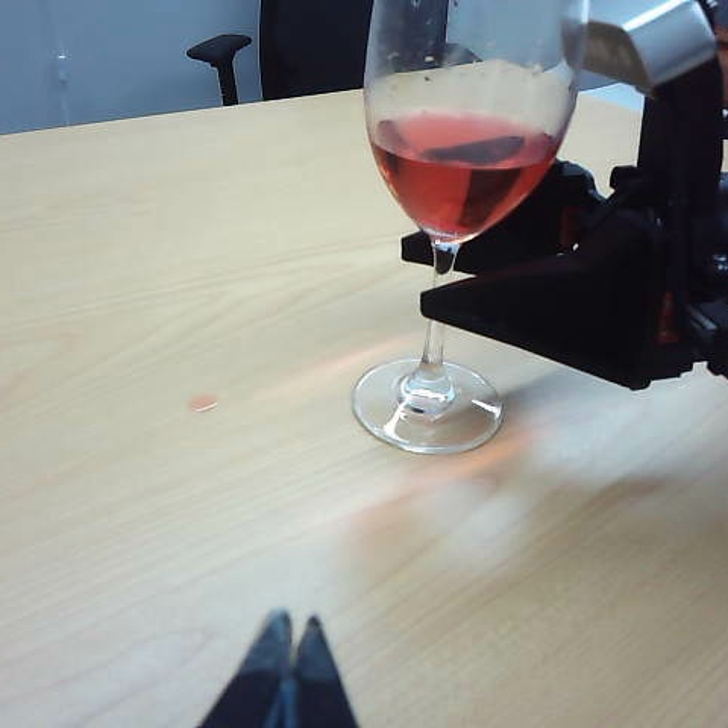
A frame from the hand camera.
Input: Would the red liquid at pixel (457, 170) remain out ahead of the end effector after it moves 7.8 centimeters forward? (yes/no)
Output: Yes
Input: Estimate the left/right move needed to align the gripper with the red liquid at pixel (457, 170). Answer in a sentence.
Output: For the fingers to line up with the red liquid at pixel (457, 170), the hand should shift 4 centimeters right.
